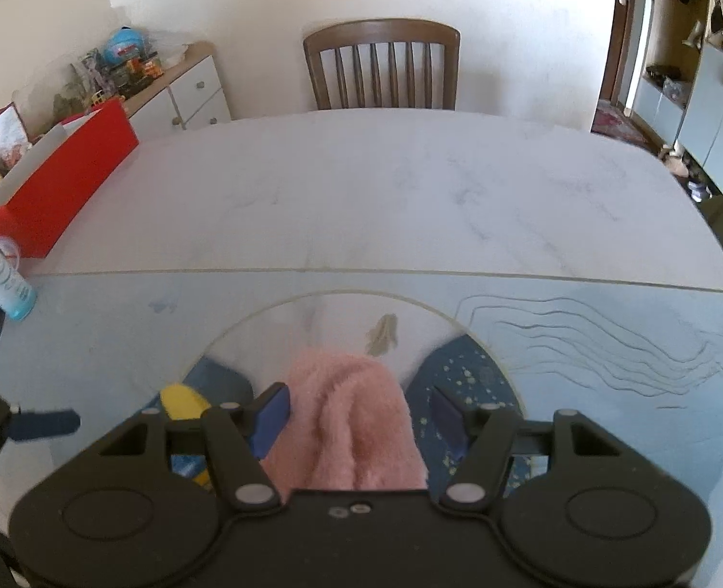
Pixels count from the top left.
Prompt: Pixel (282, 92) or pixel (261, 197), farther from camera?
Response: Pixel (282, 92).

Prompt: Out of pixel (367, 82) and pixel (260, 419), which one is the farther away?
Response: Pixel (367, 82).

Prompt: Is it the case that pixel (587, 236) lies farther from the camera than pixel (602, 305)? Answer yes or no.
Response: Yes.

